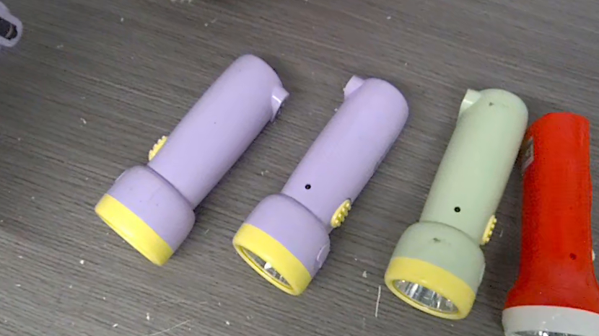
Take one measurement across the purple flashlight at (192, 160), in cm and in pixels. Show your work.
True size ≈ 11.6 cm
Edge pixels: (125, 240), (270, 68)
Apparent size = √((270 - 125)² + (240 - 68)²) = 225 px
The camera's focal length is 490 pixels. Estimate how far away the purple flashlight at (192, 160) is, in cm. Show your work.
Depth = focal length × true size / apparent size = 490 × 11.6 / 225 = 25.3 cm
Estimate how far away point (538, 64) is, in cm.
30.7
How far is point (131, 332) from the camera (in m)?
0.27
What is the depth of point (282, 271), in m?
0.23
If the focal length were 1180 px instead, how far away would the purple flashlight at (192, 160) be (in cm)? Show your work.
Depth = focal length × true size / apparent size = 1180 × 11.6 / 225 = 60.8 cm
